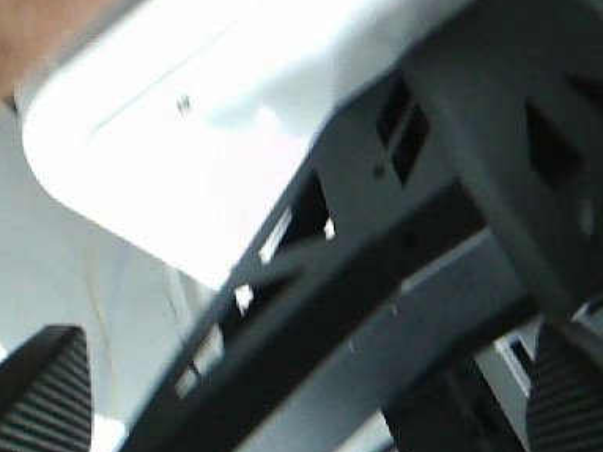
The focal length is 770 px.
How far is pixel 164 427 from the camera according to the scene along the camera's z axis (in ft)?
1.111

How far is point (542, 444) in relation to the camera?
11.7cm

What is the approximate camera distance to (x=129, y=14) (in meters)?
0.378

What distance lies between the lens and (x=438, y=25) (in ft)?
1.405

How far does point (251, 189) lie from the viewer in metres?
0.491

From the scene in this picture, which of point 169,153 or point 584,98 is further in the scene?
point 169,153

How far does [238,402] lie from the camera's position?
13.03 inches

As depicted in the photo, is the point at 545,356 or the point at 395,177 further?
the point at 395,177

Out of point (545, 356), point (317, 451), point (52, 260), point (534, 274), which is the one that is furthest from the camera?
point (52, 260)

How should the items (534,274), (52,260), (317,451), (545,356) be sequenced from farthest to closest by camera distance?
1. (52,260)
2. (317,451)
3. (534,274)
4. (545,356)

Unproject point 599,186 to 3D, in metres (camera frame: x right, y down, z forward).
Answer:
(0.101, -0.014, 0.265)

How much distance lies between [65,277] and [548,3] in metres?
0.691

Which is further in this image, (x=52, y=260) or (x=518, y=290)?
(x=52, y=260)

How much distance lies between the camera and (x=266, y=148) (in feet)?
1.532

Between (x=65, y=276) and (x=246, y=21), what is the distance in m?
0.597

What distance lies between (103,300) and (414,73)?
0.637 meters

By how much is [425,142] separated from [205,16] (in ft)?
0.420

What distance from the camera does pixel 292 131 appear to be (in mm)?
461

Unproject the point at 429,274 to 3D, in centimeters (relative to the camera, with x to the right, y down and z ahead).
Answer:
(5.4, 2.1, 33.0)

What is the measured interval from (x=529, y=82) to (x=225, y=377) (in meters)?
0.182

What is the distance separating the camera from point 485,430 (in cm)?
38.8

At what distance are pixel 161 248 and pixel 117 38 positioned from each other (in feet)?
0.548

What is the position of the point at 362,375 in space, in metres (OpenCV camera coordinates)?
(0.027, 0.066, 0.351)
